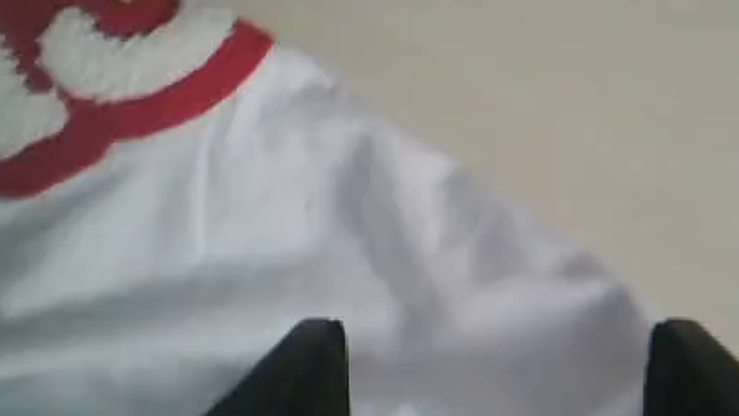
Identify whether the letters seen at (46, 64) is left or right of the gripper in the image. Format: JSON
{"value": "left"}
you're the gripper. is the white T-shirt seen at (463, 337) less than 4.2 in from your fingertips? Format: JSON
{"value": false}
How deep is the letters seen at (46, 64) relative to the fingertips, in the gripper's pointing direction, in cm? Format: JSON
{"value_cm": 13.8}
